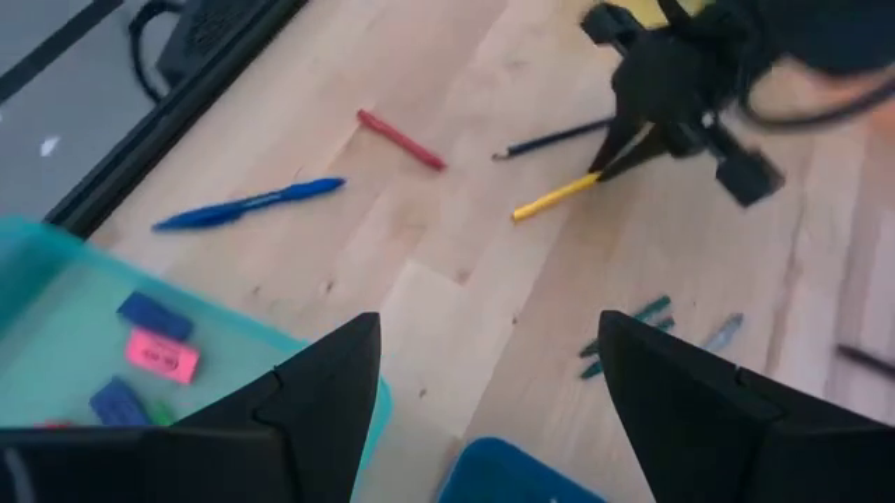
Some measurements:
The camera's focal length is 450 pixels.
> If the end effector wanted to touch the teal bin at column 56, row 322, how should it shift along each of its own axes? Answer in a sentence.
It's 10.9 in to the left, 3.5 in down and 6.7 in forward.
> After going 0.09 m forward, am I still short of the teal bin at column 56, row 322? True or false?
True
